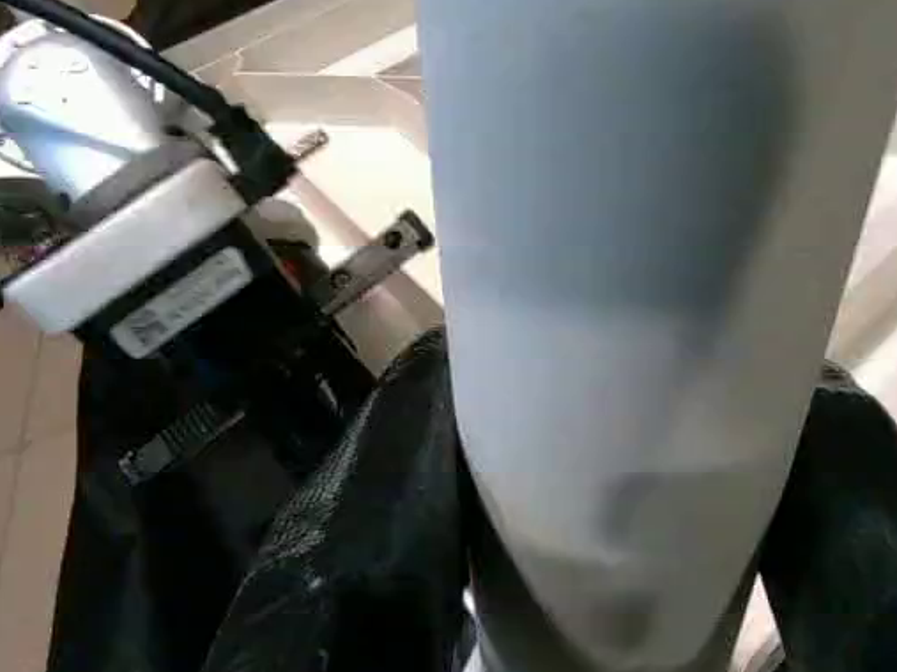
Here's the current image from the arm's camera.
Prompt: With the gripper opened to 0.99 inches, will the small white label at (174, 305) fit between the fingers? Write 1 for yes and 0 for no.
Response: 1

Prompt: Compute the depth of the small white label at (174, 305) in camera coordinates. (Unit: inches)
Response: About 6.6 inches.

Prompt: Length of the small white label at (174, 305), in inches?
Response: About 1.4 inches.

